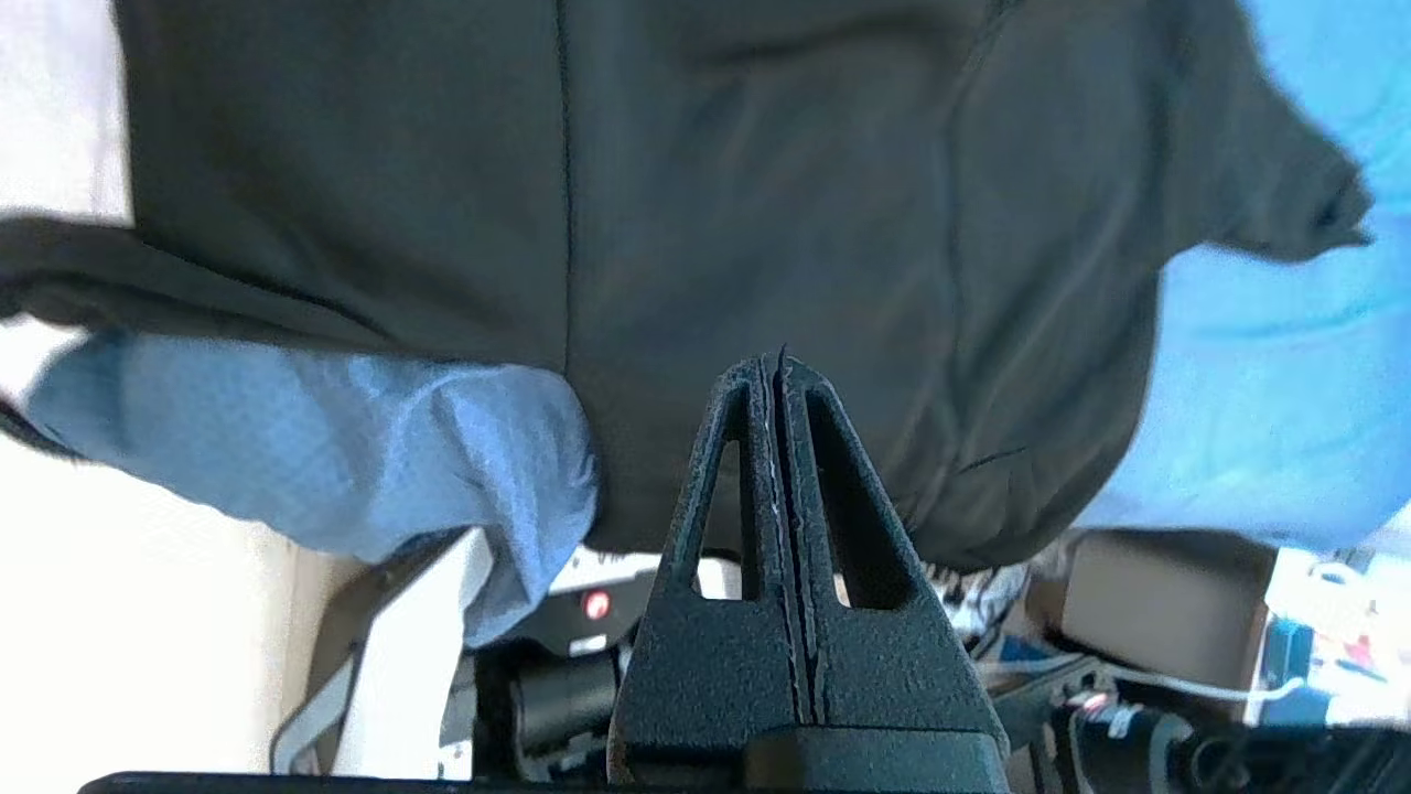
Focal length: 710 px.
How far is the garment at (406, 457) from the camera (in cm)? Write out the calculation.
True size ≈ 19.6 cm
Edge pixels: (159, 336), (578, 542)
Size in pixels = sqrt((578 - 159)^2 + (542 - 336)^2) = 467 px
Depth = focal length * true size / size in pixels = 710 * 19.6 / 467 = 29.8 cm
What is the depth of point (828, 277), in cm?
39.5
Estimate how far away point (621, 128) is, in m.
0.307
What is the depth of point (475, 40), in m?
0.270
